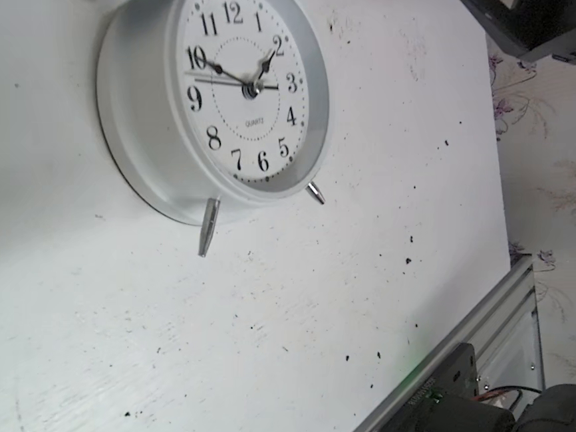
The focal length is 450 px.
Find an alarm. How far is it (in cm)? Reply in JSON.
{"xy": [211, 58], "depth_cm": 19.9}
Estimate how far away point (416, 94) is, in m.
0.399
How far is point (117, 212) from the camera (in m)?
0.216
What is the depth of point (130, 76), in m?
0.191
